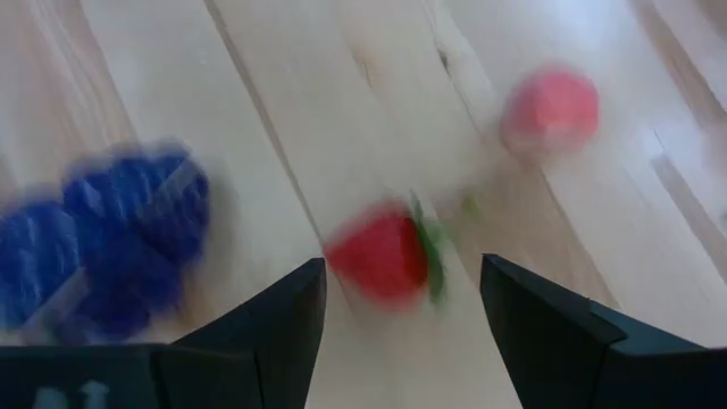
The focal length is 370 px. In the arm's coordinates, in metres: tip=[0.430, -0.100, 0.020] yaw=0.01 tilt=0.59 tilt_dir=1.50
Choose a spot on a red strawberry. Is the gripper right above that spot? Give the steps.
Red strawberry: pixel (384, 257)
Where the gripper would land: (398, 274)
Offset right in the image ≈ -0.004 m
Offset up in the image ≈ 0.005 m
Image right, in the arm's axes = (cos(yaw), sin(yaw)) = (cos(0.01), sin(0.01)) = (1.000, 0.010)
Image up, in the arm's axes = (-sin(yaw), cos(yaw)) = (-0.010, 1.000)
Move = offset right × image right + offset up × image up = -0.004 × (1.000, 0.010) + 0.005 × (-0.010, 1.000) = (-0.004, 0.005) m
New position = tip + move = (0.430, -0.100) + (-0.004, 0.005) = (0.426, -0.095) m
Length of the move = √((-0.004)² + 0.005²) = 0.006 m
Lined up (within 0.02 m)? 0.006 < 0.02, so yes
